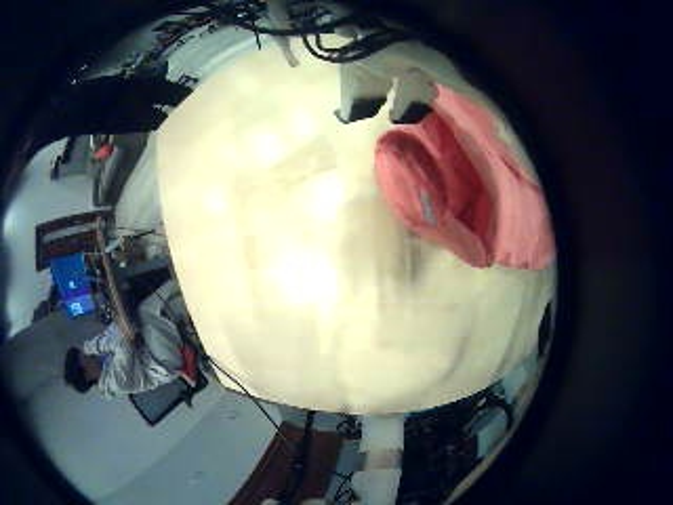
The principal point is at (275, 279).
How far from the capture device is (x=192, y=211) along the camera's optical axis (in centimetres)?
25.9

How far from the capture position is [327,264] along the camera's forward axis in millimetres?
188

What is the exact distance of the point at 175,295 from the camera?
0.956m

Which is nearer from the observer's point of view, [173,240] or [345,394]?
[345,394]

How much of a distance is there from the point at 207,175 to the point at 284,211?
0.524ft

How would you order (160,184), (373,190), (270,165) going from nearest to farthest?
1. (373,190)
2. (270,165)
3. (160,184)

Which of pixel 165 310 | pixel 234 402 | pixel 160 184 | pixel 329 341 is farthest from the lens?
pixel 234 402

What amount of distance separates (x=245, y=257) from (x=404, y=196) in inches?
8.63

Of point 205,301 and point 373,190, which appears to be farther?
point 205,301

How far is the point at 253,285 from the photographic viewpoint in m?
0.245

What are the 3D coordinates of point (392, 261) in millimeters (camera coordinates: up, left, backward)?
(21, -134, -154)

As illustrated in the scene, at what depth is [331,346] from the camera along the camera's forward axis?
0.714 ft

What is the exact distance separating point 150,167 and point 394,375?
283.5 centimetres

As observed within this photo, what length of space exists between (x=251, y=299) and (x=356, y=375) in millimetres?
214

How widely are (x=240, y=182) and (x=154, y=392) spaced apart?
1671 millimetres

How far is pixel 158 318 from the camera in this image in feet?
2.687

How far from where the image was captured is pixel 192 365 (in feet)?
3.320

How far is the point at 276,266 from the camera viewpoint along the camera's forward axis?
0.716ft

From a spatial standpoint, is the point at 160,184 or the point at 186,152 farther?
the point at 160,184

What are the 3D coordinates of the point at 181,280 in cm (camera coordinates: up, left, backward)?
(-0.2, 21.5, -33.2)

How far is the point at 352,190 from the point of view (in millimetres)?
150

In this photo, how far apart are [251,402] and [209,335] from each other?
1.667 meters

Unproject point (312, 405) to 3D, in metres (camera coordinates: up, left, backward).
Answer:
(-0.266, -0.079, -0.274)
